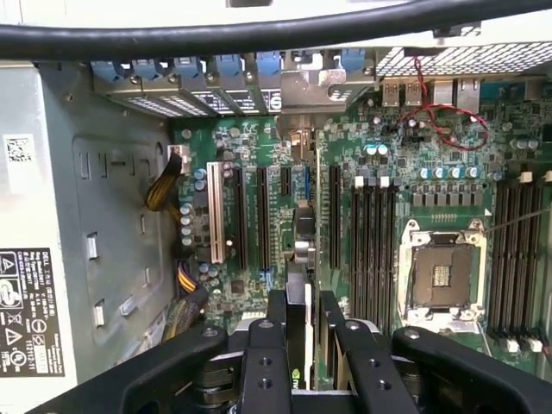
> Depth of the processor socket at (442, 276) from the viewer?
0.298m.
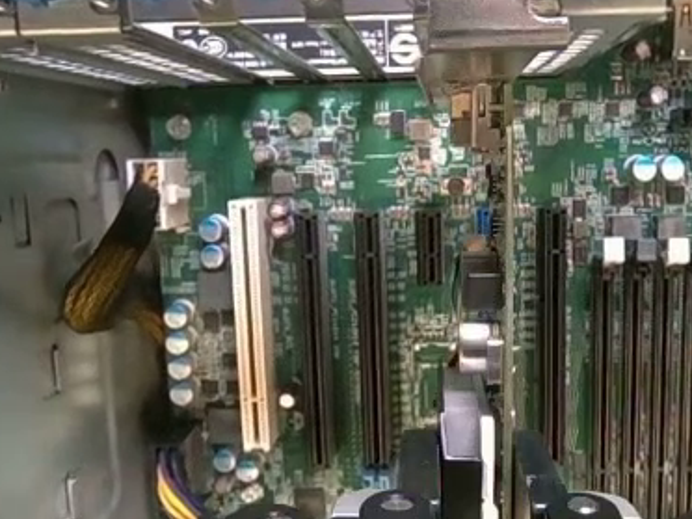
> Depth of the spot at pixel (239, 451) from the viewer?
0.265m.
